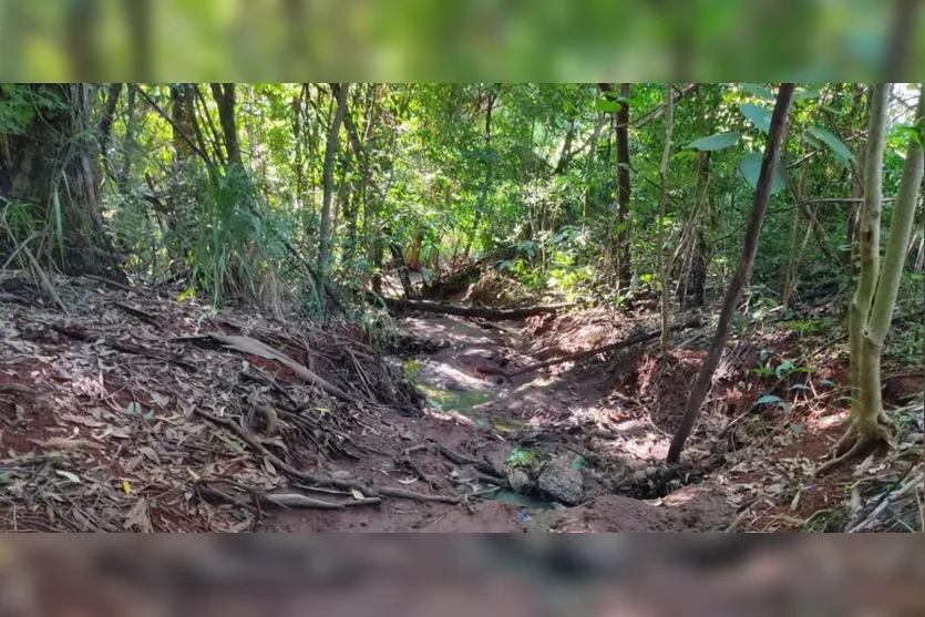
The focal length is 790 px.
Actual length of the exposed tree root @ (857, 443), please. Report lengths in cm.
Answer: 49 cm
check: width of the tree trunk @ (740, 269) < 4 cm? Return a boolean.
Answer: False
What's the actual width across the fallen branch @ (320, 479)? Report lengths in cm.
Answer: 4 cm
